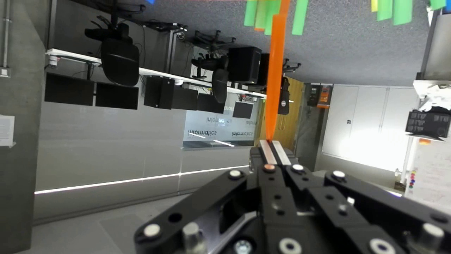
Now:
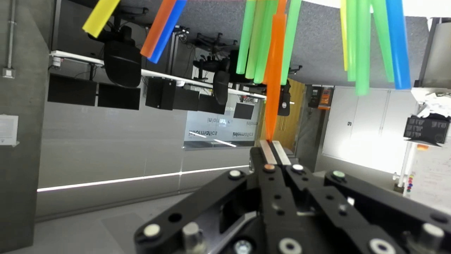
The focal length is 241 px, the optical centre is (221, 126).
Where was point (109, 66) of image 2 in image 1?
[106, 64]
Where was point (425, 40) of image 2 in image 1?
[424, 34]
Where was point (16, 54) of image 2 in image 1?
[11, 53]
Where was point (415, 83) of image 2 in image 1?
[417, 76]
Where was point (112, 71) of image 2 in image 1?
[109, 70]
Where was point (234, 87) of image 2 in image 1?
[232, 86]
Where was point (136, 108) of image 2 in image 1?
[135, 107]
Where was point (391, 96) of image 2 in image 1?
[390, 93]
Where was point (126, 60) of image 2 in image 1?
[123, 58]
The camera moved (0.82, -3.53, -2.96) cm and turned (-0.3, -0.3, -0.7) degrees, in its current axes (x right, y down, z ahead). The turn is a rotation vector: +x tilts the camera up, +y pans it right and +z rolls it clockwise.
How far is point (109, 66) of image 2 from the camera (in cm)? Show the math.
In image 1: (106, 64)
Lens distortion: small
With the camera's turn undone = (106, 64) rotated by (0.3, 0.3, 0.7) degrees = (108, 61)
Parallax in y = 61 - 66 = -5 px, too small to triangulate
Depth: about 253.2 cm
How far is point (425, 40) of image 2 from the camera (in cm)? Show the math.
In image 1: (424, 34)
Lens distortion: small
With the camera's turn undone = (424, 34) rotated by (0.3, 0.3, 0.7) degrees = (428, 35)
Parallax in y = 35 - 40 = -5 px, too small to triangulate
Depth: about 259.0 cm
